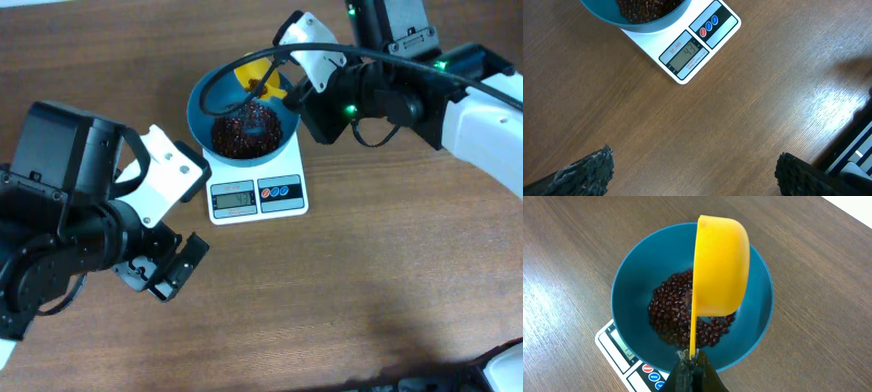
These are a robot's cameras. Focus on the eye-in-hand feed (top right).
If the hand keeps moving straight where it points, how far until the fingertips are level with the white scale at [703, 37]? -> 24.1 centimeters
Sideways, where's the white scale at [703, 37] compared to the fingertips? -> right 0.9 centimeters
